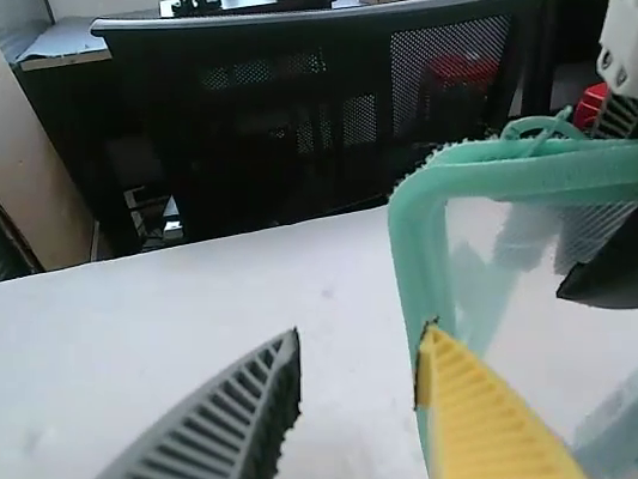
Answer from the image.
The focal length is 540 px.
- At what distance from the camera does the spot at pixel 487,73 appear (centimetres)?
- Approximately 59.9 centimetres.
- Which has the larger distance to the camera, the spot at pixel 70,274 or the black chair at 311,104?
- The black chair at 311,104, by depth.
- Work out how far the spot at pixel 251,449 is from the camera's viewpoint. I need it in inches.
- Looks like 3.8 inches.
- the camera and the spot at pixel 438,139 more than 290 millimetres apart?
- yes
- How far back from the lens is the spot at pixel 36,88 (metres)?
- Looks like 1.250 metres.
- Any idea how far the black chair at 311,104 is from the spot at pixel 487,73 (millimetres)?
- Straight line: 202 millimetres.
